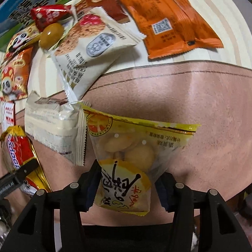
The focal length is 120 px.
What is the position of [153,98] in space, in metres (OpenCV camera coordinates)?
(0.025, -0.026, 0.109)

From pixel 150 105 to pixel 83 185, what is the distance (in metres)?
0.088

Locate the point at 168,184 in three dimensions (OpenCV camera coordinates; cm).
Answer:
(3.0, 4.1, 7.3)

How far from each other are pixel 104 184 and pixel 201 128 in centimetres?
10.7

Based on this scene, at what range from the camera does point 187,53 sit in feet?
0.313

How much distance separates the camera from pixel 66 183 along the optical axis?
0.470ft

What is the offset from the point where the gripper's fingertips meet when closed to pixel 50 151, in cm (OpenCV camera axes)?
(-10.7, -0.9, 1.3)

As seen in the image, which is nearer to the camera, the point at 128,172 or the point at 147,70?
the point at 128,172

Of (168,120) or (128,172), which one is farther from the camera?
(168,120)

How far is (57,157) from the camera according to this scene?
0.139 m

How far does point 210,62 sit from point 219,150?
10.2 cm

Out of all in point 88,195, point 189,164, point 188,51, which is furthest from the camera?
point 189,164

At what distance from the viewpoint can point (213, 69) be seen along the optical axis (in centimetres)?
9.5

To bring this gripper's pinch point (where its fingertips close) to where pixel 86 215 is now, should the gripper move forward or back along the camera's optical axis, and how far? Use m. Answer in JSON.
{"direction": "forward", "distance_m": 0.027}

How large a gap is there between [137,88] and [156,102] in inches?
0.86

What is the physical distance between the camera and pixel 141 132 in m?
0.069

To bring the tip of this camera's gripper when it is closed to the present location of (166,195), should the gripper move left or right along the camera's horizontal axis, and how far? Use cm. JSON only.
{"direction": "right", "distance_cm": 2.5}

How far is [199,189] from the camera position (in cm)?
11.7

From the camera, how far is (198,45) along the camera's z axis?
88 millimetres

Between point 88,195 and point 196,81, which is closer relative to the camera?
point 88,195

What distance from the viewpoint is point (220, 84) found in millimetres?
97

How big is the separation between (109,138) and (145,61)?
8.1cm

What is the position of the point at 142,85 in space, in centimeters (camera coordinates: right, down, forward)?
(1.5, -3.9, 10.8)

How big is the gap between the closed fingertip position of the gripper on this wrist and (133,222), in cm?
10.7

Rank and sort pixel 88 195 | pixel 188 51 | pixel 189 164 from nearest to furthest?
pixel 88 195 → pixel 188 51 → pixel 189 164

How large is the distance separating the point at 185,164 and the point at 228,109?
8.2 cm

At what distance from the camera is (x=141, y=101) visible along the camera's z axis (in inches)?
4.35
